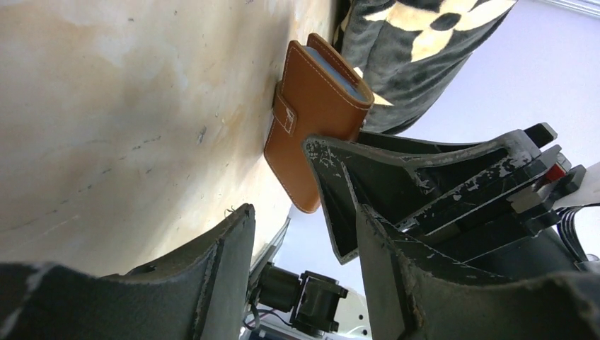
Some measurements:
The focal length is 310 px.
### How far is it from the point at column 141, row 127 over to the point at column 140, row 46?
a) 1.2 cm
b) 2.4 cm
b

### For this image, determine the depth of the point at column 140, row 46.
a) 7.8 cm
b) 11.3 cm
a

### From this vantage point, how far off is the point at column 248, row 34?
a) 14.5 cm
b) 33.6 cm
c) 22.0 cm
a

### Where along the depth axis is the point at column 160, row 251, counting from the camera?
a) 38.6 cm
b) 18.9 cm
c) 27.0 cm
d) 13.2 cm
d

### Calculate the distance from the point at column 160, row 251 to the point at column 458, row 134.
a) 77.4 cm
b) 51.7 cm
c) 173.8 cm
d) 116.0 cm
a

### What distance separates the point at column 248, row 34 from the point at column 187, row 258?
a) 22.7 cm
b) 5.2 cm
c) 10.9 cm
c

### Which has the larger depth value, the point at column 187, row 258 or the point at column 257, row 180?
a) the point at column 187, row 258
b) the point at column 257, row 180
b

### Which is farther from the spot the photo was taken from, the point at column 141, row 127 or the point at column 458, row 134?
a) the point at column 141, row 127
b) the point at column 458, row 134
b

